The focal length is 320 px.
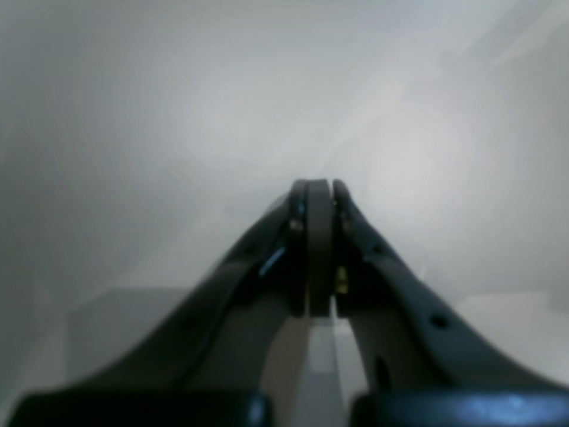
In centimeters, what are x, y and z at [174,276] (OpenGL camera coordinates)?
(-4.3, -2.5, -13.3)

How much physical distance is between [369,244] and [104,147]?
0.117 metres

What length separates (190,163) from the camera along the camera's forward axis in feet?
0.439

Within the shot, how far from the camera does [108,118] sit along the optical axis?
5.53 inches

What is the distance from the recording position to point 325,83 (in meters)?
0.128

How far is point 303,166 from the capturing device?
127mm

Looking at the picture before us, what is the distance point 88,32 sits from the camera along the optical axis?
144 millimetres

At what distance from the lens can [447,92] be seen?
123mm

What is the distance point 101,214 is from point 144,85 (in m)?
0.056

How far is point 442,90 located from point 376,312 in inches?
3.79

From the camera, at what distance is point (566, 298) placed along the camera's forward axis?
0.110 metres

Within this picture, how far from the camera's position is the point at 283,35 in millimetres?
132

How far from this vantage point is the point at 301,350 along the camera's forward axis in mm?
124

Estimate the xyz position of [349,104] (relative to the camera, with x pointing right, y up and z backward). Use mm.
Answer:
(26, 43, -126)

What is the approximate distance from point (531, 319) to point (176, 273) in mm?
137

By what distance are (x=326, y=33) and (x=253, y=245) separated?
0.311 ft

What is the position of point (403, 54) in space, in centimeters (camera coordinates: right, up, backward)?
(4.8, 6.4, -12.5)
